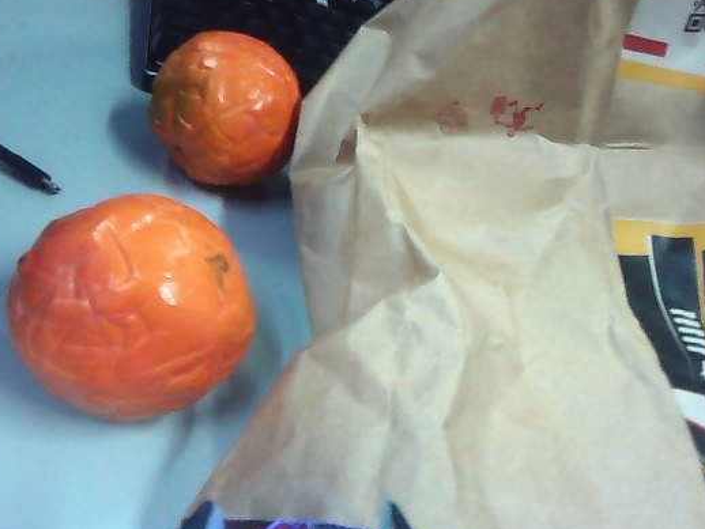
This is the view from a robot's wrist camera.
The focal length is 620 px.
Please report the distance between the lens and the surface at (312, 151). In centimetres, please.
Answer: 28.2 cm
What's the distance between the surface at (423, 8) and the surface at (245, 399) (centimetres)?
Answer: 18.0 cm
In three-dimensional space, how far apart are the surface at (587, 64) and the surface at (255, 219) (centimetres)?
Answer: 17.7 cm
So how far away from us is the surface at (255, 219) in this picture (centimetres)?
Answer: 32.9 cm
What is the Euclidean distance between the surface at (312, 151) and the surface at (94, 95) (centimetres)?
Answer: 14.7 cm
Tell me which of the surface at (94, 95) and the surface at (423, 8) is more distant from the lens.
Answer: The surface at (94, 95)
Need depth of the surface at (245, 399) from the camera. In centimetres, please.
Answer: 25.4 cm
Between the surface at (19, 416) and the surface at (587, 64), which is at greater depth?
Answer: The surface at (587, 64)
